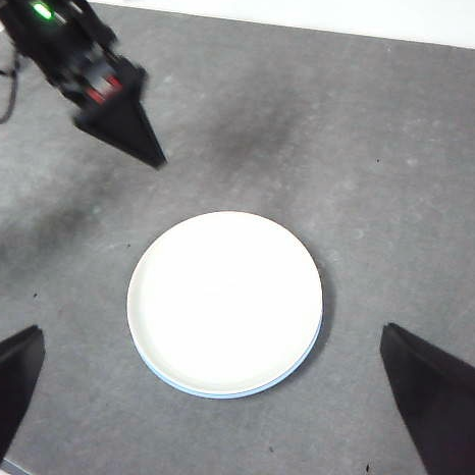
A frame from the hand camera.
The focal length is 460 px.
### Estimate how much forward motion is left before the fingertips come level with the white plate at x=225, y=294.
Around 13.5 in.

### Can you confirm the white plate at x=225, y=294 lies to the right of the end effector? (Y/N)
Y.

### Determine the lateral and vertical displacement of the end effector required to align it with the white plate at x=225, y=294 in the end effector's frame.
Right 0.6 in, down 7.0 in.

